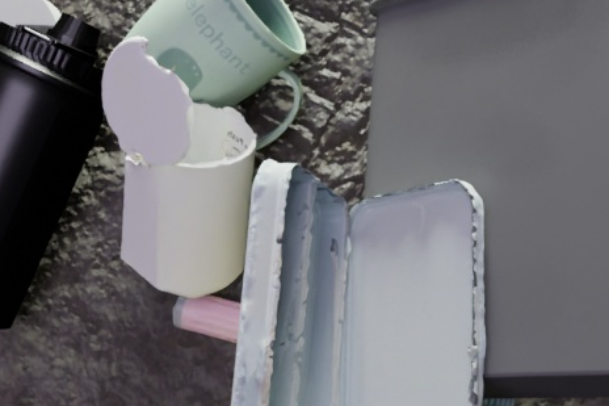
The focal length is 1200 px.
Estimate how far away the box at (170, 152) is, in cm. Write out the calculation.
Opposite edges: (142, 36), (173, 294)
True size ≈ 15.2 cm
Size in pixels = √((173 − 142)² + (294 − 36)²) = 260 px
Depth = focal length × true size / size in pixels = 1200 × 15.2 / 260 = 70.2 cm
